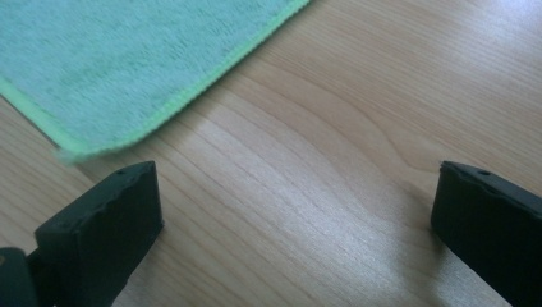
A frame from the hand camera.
Distance from camera to point <78, 141> minus distance to point <123, 211>: what is it?
1.9 in
Between point <312, 248> and point <229, 59>, what's closest to the camera?
point <312, 248>
Point <253, 88> closer than 3 in to the lens? True or false?
false
Please report the distance between the lens and point <403, 242>.
3.8 in
distance from camera to point <279, 85>?
4.9 in
